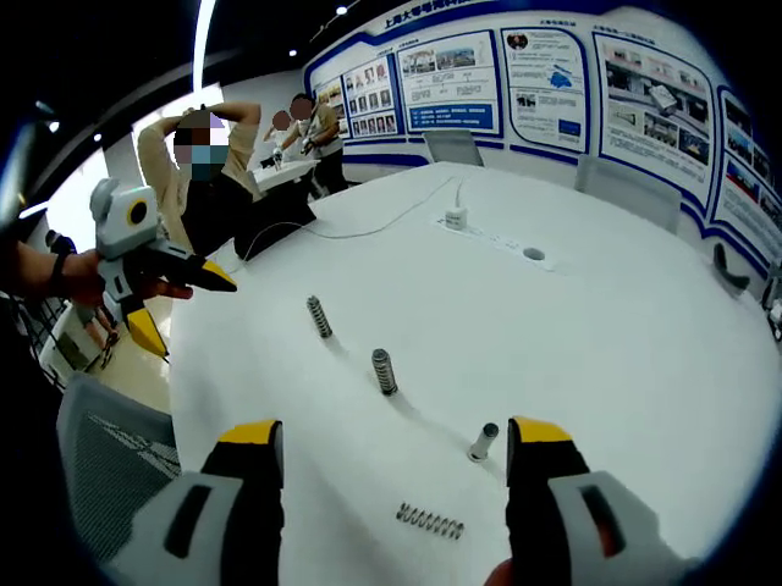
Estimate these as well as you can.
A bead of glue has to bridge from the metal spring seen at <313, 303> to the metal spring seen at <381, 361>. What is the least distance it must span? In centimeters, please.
10.3
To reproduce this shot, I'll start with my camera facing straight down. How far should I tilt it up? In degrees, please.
52
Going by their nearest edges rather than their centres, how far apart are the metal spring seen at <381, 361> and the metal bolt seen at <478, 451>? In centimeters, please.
8.8
